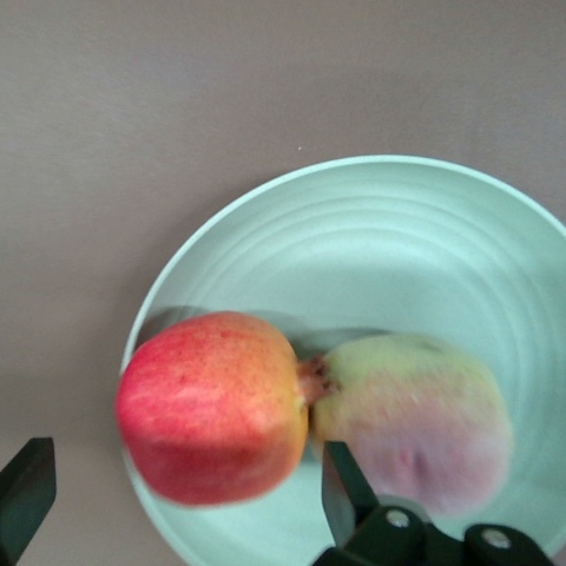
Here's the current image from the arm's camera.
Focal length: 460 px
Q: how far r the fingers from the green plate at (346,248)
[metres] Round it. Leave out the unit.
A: 0.12
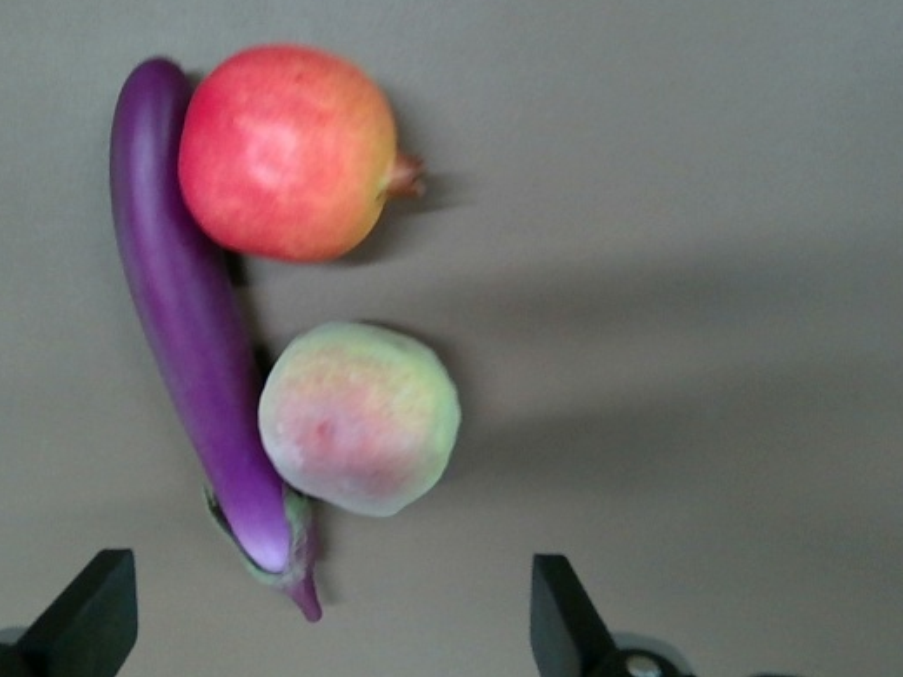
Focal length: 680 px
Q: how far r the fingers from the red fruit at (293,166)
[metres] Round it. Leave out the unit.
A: 0.12
